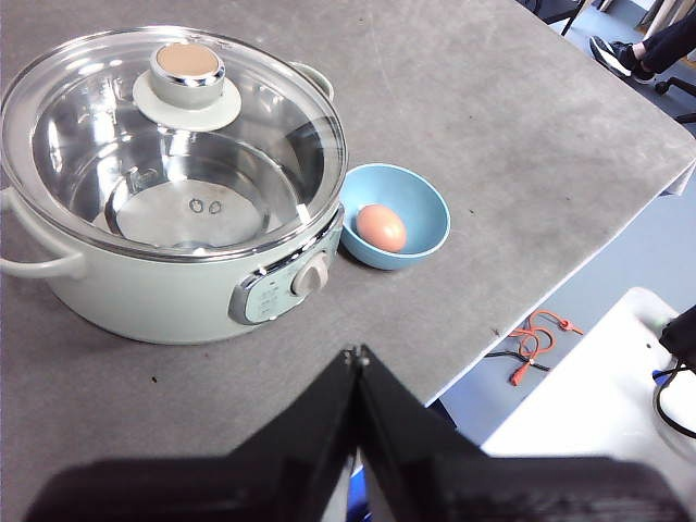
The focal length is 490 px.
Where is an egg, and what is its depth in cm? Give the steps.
Position in the image: (381, 225)
Edges: (359, 212), (405, 243)
Apparent span = √((405 − 359)² + (243 − 212)²) = 55 px
Real span ≈ 5.7 cm
Depth = focal length × real span / apparent span = 490 × 5.7 / 55 = 50.8 cm
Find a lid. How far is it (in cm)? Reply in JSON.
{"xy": [150, 200], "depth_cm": 41.2}
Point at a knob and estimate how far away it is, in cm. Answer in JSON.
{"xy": [310, 280], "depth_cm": 36.0}
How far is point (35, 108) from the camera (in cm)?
33.9
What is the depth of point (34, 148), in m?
0.328
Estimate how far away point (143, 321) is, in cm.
36.0
